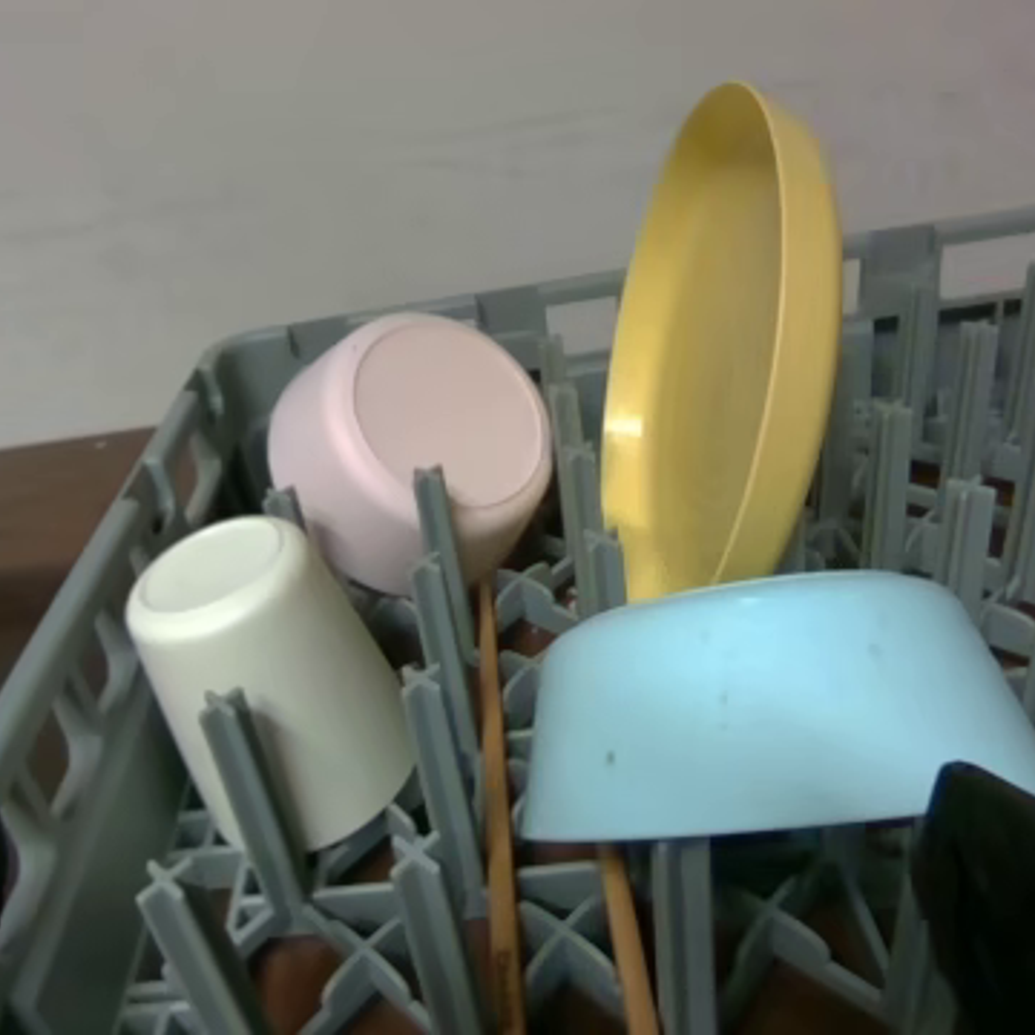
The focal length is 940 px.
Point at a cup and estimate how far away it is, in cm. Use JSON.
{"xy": [242, 619], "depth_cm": 25.1}
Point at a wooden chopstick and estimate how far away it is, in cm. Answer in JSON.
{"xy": [504, 930], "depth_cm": 24.6}
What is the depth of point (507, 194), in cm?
55.3
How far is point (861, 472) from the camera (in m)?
0.406
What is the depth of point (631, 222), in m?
0.559
